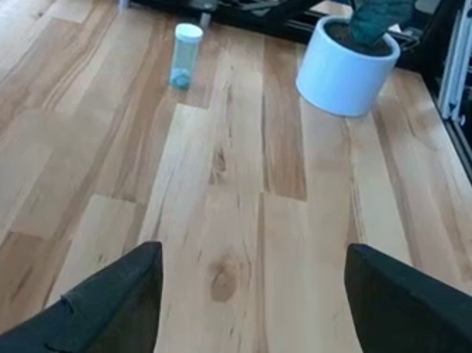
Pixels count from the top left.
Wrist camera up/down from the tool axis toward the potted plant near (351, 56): Up
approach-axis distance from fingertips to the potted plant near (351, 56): 39.1 centimeters
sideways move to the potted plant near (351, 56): Right: 12.2 centimeters
